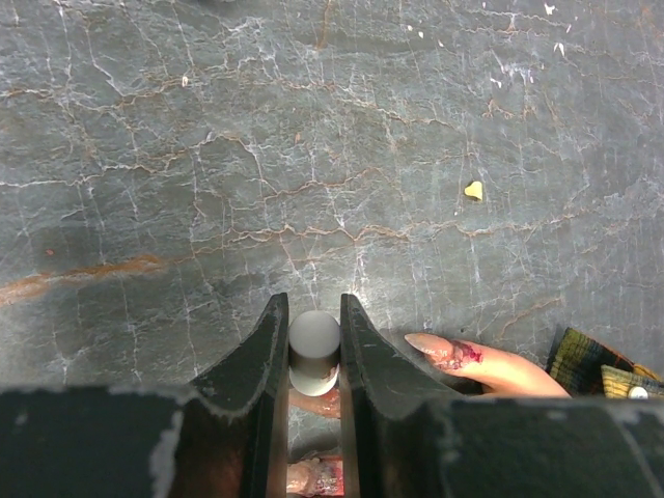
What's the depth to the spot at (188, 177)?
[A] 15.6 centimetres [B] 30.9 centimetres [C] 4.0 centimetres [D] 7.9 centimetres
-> A
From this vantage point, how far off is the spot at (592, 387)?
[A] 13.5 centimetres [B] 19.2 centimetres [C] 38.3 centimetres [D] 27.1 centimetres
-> D
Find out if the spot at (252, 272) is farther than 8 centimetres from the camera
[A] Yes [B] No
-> A
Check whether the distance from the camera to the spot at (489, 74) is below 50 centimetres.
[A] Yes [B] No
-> A
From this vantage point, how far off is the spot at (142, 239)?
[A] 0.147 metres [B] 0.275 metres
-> A
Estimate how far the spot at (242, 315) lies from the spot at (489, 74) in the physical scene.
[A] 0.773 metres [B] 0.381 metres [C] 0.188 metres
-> C
